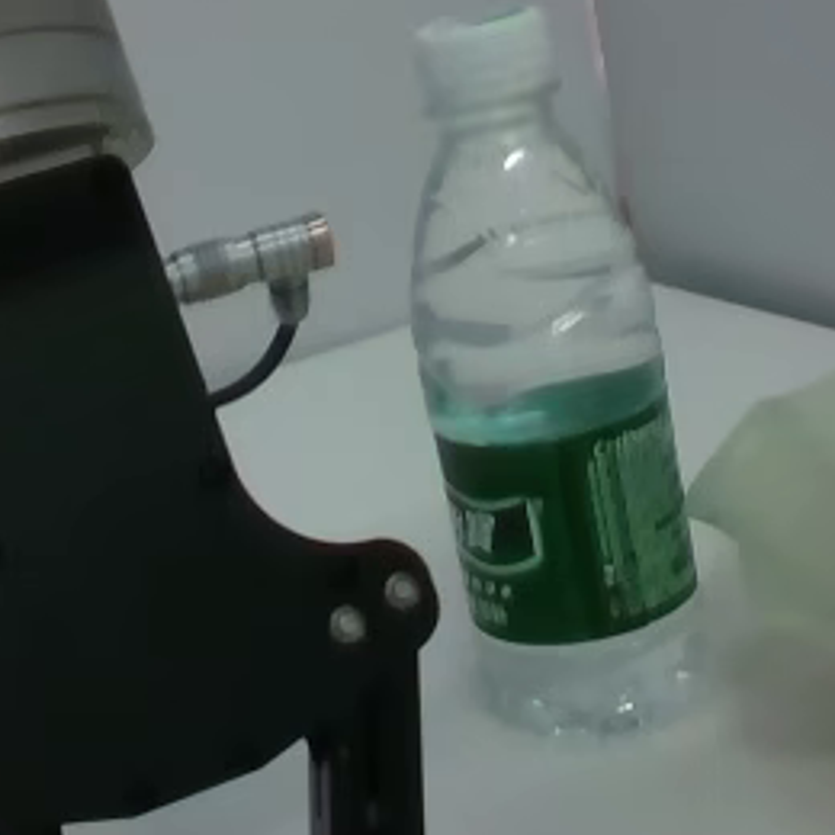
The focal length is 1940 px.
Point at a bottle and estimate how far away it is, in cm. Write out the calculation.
Position in the image: (534, 329)
Opposite edges: (482, 25), (607, 734)
Size in the image = √((607 − 482)² + (734 − 25)²) = 720 px
Real size ≈ 17.7 cm
Depth = focal length × real size / size in the image = 1940 × 17.7 / 720 = 47.7 cm
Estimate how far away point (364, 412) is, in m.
0.79
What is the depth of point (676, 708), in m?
0.49
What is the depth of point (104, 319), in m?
0.28
